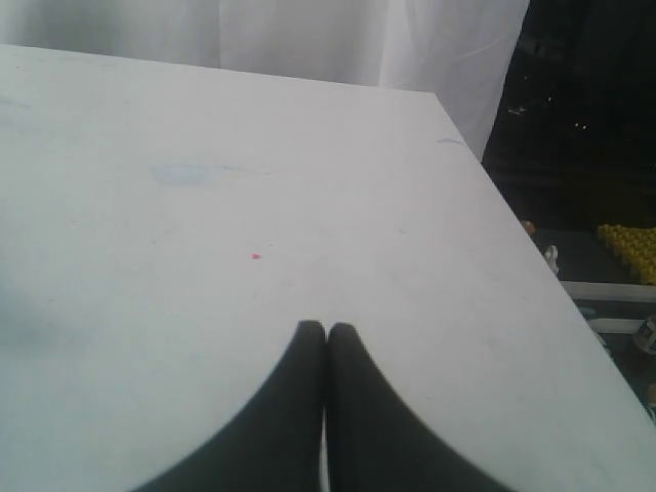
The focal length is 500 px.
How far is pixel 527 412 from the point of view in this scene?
294 mm

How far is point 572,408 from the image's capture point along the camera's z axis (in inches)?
11.78

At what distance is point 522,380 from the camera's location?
31.2 cm

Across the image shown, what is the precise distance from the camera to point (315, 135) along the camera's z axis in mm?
548

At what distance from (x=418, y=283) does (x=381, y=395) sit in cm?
30.2

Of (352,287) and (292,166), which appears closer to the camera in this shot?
(352,287)

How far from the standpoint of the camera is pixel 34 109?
518 mm

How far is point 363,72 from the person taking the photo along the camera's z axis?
727 mm

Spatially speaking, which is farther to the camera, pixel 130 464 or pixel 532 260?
pixel 532 260

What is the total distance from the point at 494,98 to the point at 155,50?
492 mm

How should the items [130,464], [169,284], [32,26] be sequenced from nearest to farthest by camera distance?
[130,464] → [169,284] → [32,26]

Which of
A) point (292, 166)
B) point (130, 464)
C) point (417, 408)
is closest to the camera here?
point (417, 408)

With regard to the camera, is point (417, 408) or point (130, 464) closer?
point (417, 408)

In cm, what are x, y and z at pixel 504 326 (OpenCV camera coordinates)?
(12.2, 7.3, 34.8)

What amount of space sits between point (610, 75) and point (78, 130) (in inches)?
65.93

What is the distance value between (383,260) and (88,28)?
0.534 meters

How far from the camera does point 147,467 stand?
0.245 meters

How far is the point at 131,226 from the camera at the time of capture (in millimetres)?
390

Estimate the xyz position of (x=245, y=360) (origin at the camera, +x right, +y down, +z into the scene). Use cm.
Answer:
(-4.8, 8.3, 30.1)

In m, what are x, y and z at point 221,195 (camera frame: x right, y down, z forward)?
(-0.090, -0.022, 0.437)

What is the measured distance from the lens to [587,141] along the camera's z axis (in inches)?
69.80

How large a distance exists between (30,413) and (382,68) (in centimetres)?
60.6

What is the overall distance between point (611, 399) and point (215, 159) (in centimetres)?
36.8
